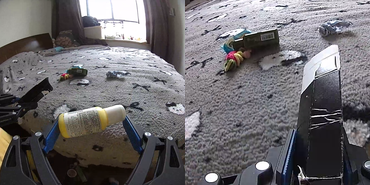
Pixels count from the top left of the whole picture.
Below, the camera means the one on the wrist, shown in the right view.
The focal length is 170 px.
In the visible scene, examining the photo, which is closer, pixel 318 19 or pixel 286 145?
pixel 286 145

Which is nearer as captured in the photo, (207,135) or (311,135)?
(311,135)

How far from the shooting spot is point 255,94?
0.273 meters

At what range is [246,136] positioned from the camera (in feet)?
0.718

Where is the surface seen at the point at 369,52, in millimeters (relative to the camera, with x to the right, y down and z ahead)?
(187, -85, 308)

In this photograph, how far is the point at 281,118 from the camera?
0.748 ft

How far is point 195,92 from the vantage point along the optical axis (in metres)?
0.308

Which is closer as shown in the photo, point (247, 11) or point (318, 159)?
point (318, 159)

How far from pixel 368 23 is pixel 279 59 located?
1.010ft

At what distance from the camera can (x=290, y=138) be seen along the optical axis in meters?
0.103

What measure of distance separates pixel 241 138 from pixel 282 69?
0.496 ft

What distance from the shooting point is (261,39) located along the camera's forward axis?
13.89 inches

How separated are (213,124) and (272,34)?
0.717ft

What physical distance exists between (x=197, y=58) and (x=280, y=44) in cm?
23.6

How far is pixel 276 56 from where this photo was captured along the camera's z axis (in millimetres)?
347

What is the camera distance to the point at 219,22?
607 mm

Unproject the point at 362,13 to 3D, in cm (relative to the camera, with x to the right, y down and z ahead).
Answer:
(28.0, -27.8, 48.6)
